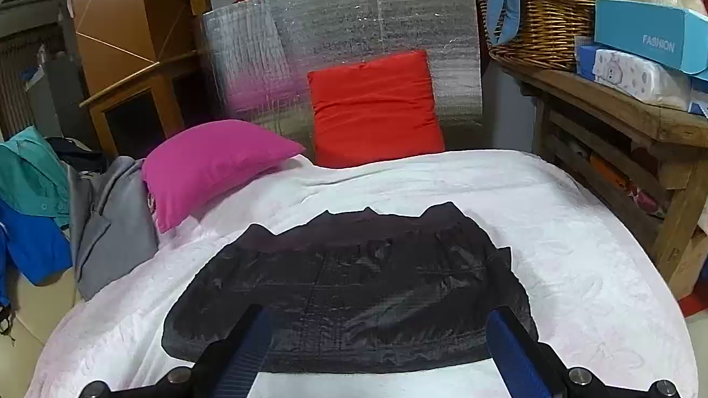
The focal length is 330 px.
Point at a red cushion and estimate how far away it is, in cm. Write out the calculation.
Pixel: (374, 111)
Edges: (314, 120), (433, 100)
Apparent size = √((433 - 314)² + (120 - 100)²) = 121 px
Actual size ≈ 39.2 cm
Depth = focal length · actual size / apparent size = 330 · 39.2 / 121 = 106.9 cm
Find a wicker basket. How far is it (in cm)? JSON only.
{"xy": [553, 14], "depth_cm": 58.6}
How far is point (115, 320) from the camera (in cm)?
50.8
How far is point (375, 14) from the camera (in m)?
0.962
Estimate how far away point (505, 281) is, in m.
0.412
